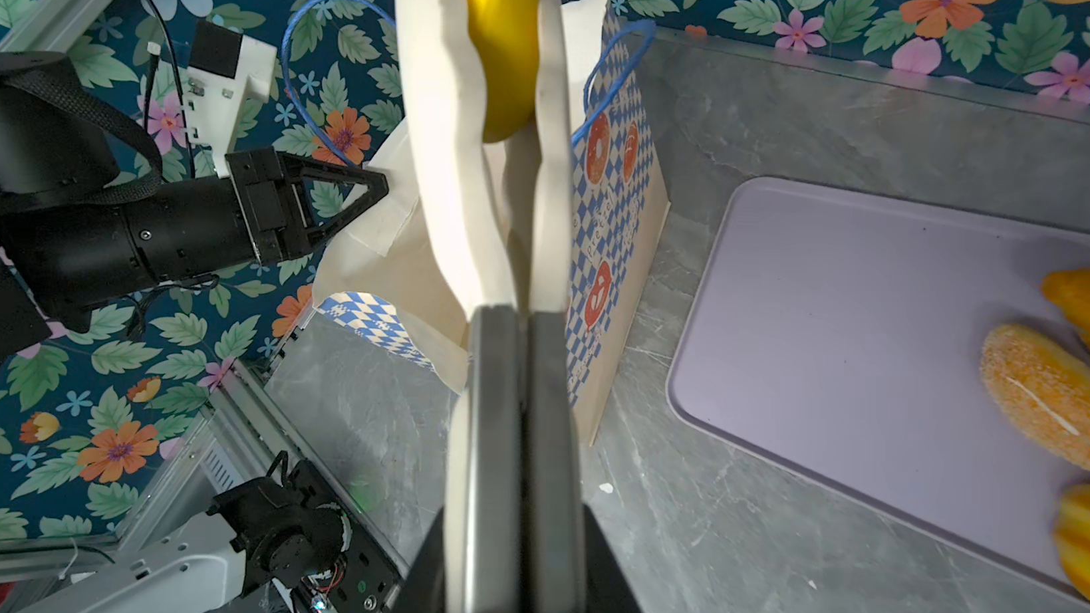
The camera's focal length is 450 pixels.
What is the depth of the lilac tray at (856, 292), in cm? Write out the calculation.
True size ≈ 27.1 cm
Opposite edges: (868, 504), (924, 206)
Size in the image = √((924 − 868)² + (504 − 206)²) = 303 px
Depth = focal length × true size ÷ size in the image = 450 × 27.1 ÷ 303 = 40.2 cm
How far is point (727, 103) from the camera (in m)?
0.560
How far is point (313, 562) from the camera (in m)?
0.460
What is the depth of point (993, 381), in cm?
35.0
